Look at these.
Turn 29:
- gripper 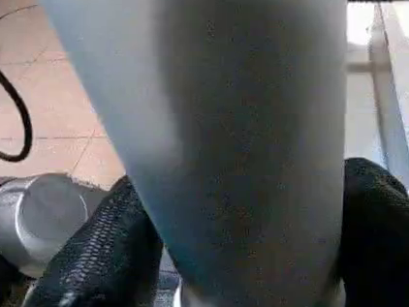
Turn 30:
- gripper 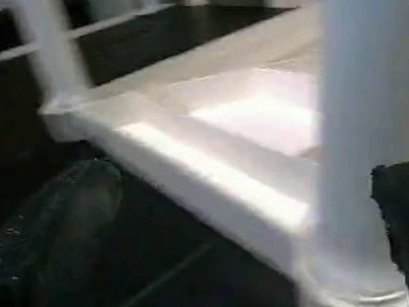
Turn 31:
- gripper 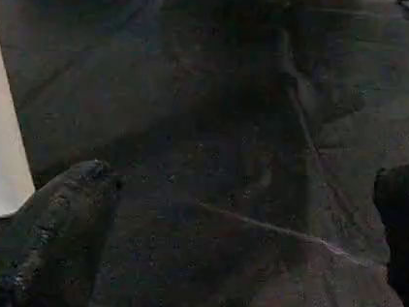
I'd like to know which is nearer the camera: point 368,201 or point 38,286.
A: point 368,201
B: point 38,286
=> B: point 38,286
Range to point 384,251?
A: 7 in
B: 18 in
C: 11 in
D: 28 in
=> A: 7 in
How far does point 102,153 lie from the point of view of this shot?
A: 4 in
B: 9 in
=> B: 9 in
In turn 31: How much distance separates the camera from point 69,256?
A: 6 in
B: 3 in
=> B: 3 in
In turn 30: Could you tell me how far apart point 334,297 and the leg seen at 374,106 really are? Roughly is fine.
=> 3 in.
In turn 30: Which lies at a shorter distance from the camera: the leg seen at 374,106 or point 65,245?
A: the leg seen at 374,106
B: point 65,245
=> B: point 65,245
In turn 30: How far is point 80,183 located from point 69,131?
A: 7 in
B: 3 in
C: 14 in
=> C: 14 in
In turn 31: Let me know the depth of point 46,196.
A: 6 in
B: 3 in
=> B: 3 in
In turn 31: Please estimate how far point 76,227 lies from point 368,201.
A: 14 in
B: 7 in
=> B: 7 in
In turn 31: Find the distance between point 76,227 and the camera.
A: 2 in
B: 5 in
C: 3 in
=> C: 3 in
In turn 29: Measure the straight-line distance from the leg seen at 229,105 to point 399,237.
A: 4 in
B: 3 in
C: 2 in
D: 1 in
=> C: 2 in
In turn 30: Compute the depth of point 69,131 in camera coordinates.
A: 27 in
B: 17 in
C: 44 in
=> B: 17 in
